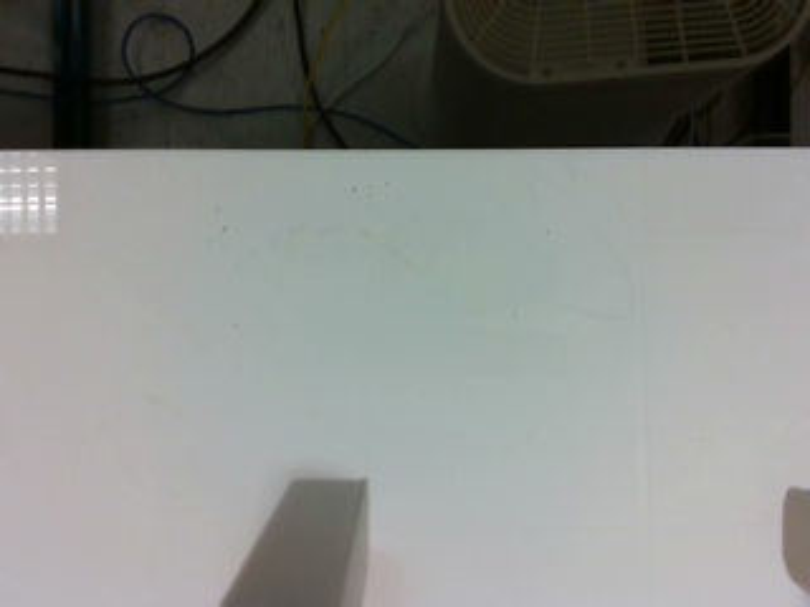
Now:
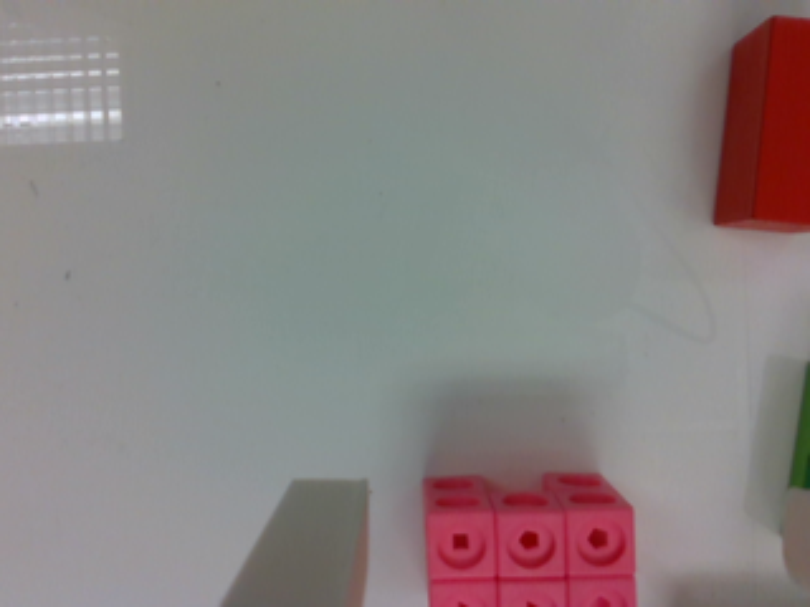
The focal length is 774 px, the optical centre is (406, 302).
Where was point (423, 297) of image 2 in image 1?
out of view
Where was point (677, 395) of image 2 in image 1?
out of view
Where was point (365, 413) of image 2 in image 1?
out of view
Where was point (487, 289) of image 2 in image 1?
out of view
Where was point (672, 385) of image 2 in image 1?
out of view
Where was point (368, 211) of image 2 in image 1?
out of view
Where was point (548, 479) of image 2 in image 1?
out of view
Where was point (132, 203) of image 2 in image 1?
out of view
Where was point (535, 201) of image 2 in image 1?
out of view
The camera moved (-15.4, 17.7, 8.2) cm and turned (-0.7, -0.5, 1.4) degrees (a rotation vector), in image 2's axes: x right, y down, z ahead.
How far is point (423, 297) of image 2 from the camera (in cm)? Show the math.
In image 1: out of view, so can't triangulate
Estimated depth ≈ 24.7 cm
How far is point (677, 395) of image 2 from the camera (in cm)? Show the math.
In image 1: out of view, so can't triangulate
Estimated depth ≈ 24.8 cm
